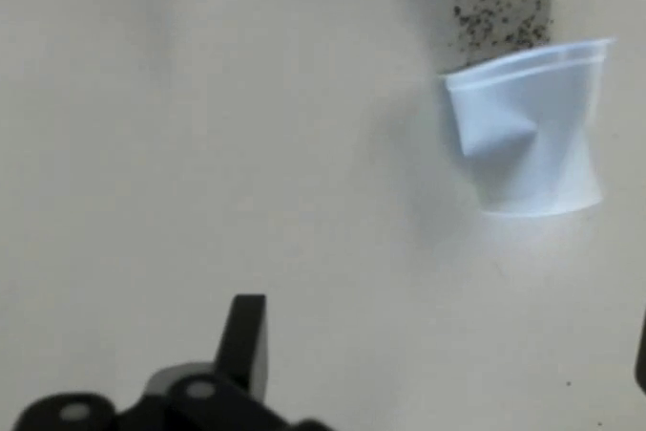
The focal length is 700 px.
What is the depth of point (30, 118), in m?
0.24
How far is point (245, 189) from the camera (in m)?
0.24
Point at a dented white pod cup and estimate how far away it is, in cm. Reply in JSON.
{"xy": [533, 135], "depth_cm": 22.6}
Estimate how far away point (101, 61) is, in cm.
23.6
